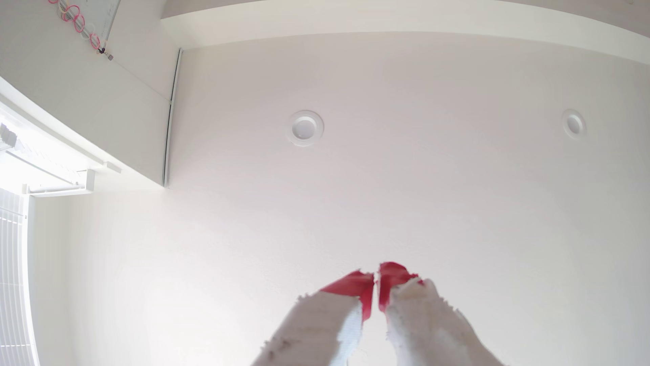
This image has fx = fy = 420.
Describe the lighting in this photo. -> Bright, with strong light from the left
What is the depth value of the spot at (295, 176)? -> Approximately 81.4 cm
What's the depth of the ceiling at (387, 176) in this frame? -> Approximately 80.0 cm
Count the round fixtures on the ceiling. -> Two
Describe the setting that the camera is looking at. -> It is an indoor room, seen looking up at a plain, pale ceiling.
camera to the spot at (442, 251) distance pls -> Approximately 76.6 cm
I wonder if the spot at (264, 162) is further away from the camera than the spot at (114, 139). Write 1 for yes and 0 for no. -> 1
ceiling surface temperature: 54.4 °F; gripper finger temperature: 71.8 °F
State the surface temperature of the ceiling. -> 54.4 °F
